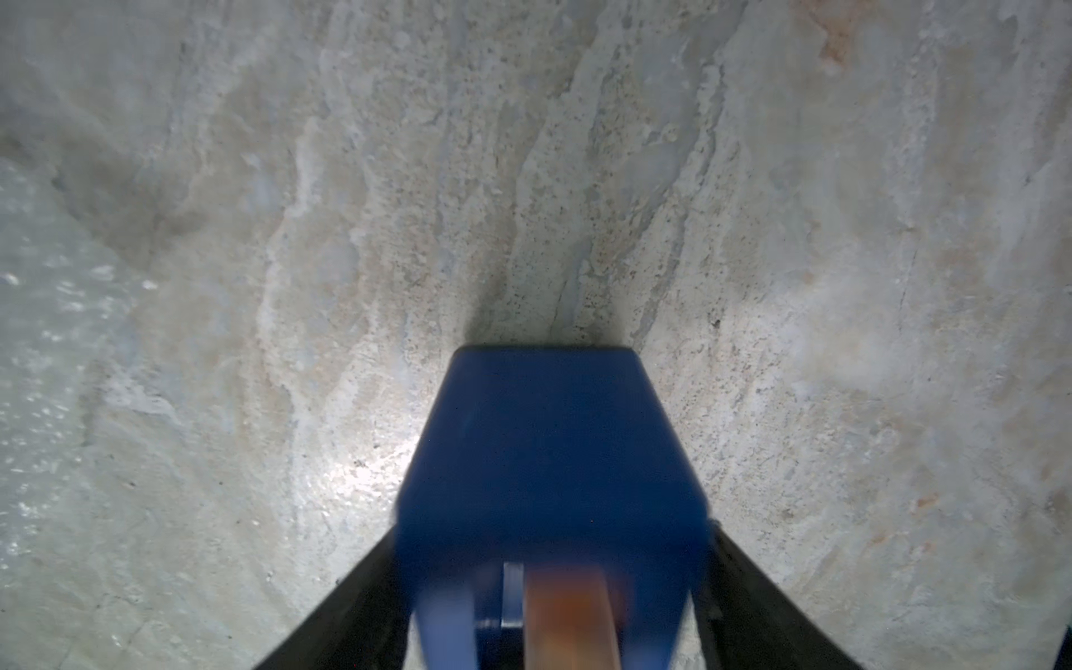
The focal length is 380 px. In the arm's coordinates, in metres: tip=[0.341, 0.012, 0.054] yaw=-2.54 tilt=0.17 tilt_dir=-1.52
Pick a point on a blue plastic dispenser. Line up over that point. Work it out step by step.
Blue plastic dispenser: at (551, 464)
Where the gripper would land: (535, 428)
Gap right in the picture ≈ 0.001 m
Gap up in the picture ≈ 0.027 m (as if seen from straight overhead; perspective puts the point's pixel below the landing spot)
Picture right, in the arm's axes = (cos(yaw), sin(yaw)) = (cos(-2.54), sin(-2.54)) = (-0.824, -0.566)
Picture up, in the arm's axes = (-sin(yaw), cos(yaw)) = (0.566, -0.824)
Move = gap right × picture right + gap up × picture up = 0.001 × (-0.824, -0.566) + 0.027 × (0.566, -0.824) = (0.014, -0.023) m
Target = tip + move = (0.341, 0.012) + (0.014, -0.023) = (0.355, -0.011) m
Length of the move = √(0.014² + (-0.023)²) = 0.027 m
Lined up to begin with (within 0.02 m)? 0.027 ≥ 0.02, so no
